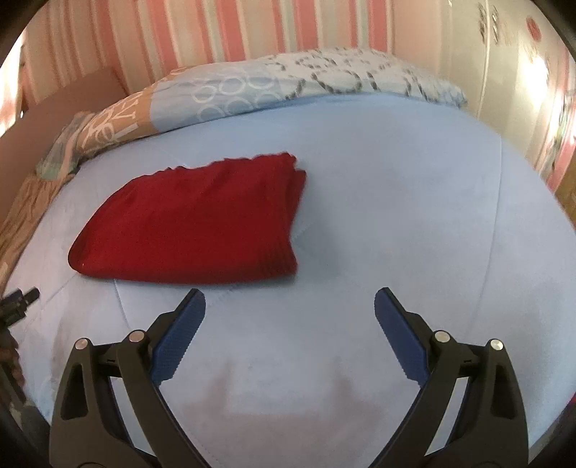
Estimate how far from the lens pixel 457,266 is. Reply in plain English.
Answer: Pixel 457,266 sits 8.9 in from the camera.
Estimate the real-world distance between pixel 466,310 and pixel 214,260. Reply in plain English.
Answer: A string stretched from pixel 466,310 to pixel 214,260 would measure 12.3 in.
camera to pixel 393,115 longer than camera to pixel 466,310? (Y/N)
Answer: Y
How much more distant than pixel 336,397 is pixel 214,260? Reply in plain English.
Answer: Pixel 214,260 is farther from the camera than pixel 336,397 by 3.8 in.
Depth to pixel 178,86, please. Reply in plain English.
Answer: The range from the camera to pixel 178,86 is 25.1 in.
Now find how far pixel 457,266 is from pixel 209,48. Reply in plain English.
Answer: From pixel 209,48 to pixel 457,266 it is 71.8 in.
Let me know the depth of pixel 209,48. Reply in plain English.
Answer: Relative to the camera, pixel 209,48 sits at a depth of 44.5 in.
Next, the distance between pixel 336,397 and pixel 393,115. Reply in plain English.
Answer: Pixel 393,115 lies at a distance from pixel 336,397 of about 26.4 in.
